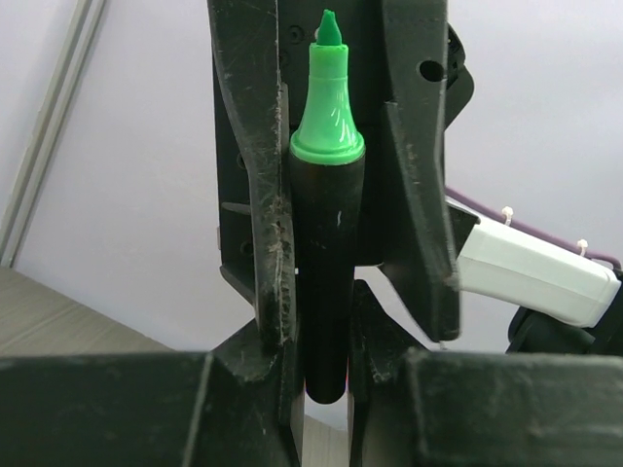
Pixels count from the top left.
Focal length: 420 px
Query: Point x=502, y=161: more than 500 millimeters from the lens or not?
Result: Yes
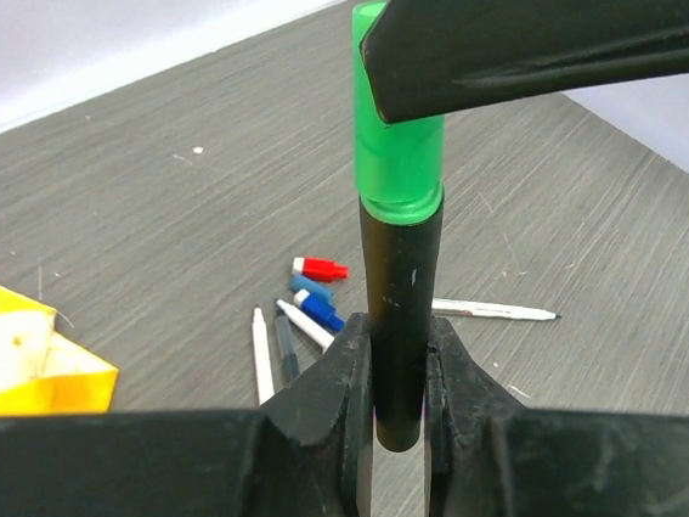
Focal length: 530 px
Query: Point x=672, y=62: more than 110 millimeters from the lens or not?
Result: No
